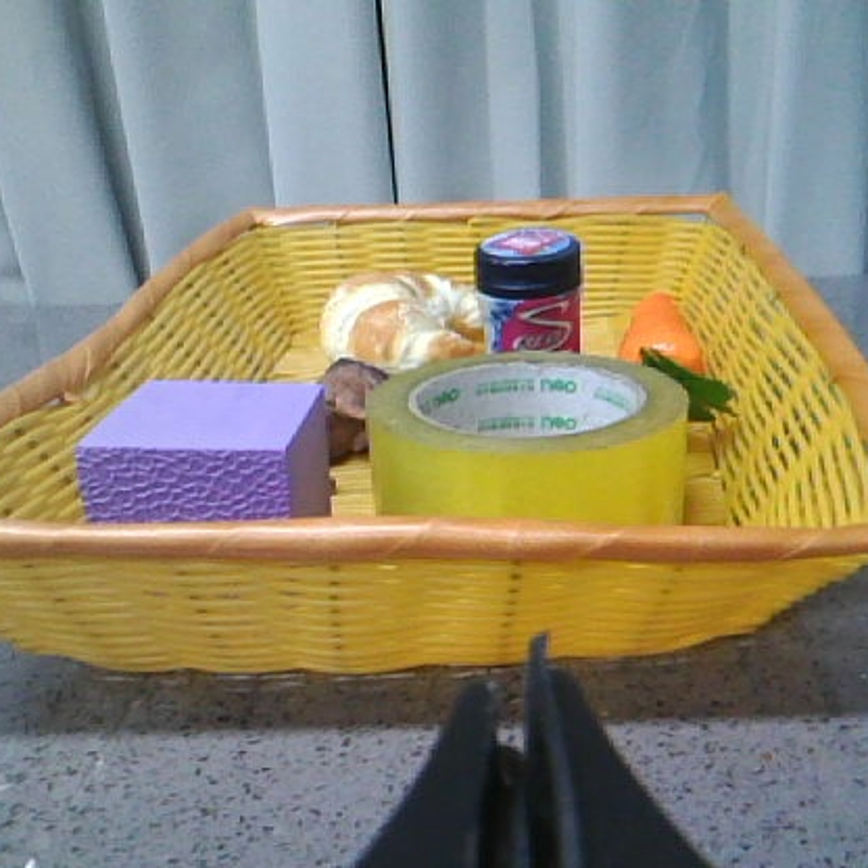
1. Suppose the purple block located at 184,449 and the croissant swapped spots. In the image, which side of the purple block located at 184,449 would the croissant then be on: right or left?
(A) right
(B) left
B
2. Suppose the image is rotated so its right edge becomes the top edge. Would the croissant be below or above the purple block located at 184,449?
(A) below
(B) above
B
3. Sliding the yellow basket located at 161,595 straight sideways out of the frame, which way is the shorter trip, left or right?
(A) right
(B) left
B
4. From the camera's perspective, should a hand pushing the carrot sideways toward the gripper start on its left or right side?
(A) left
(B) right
B
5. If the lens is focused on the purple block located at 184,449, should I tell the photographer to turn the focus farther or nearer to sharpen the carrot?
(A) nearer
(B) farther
B
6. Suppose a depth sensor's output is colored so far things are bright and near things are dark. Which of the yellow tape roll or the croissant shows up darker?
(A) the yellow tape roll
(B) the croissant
A
